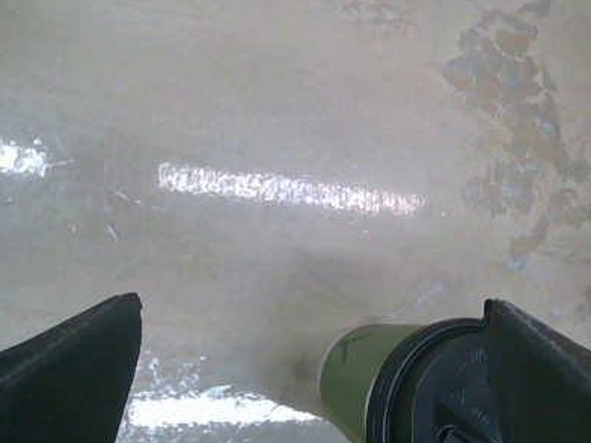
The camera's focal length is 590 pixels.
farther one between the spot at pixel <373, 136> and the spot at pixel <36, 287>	spot at pixel <373, 136>
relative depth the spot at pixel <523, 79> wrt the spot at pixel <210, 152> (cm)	7.0
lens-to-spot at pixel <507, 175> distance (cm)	39.6
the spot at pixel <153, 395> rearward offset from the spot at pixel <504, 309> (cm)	19.0
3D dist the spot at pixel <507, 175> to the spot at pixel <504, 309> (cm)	29.0
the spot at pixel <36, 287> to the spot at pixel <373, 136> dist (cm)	20.7
